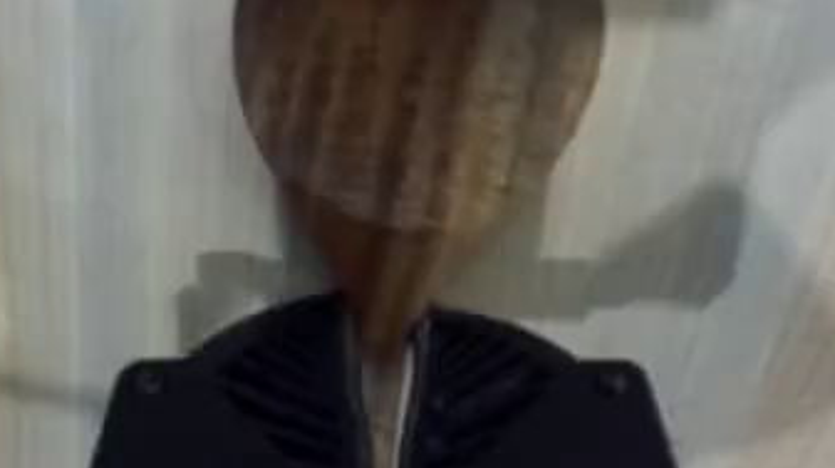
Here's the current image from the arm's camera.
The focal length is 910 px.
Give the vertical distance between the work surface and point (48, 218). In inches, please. 0.0
